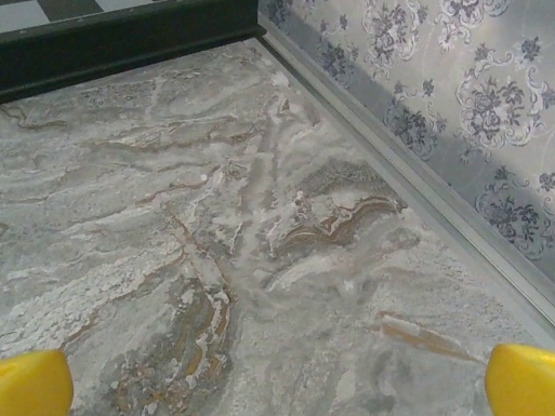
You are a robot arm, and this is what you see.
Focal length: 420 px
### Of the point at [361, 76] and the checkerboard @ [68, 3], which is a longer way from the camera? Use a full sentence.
Between the point at [361, 76] and the checkerboard @ [68, 3], the greater distance from the camera belongs to the point at [361, 76].

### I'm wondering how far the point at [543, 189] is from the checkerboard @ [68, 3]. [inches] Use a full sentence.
The checkerboard @ [68, 3] and the point at [543, 189] sit about 14.7 in from each other.

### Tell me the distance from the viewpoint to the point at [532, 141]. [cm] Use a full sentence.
From the lens, the point at [532, 141] is about 27.9 cm away.

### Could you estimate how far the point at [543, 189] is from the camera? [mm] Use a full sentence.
The point at [543, 189] sits 285 mm from the camera.

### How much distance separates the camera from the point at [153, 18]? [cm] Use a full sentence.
In this image, the depth of the point at [153, 18] is roughly 33.1 cm.

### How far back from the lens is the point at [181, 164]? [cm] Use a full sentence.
From the viewpoint of this photo, the point at [181, 164] is 28.2 cm away.

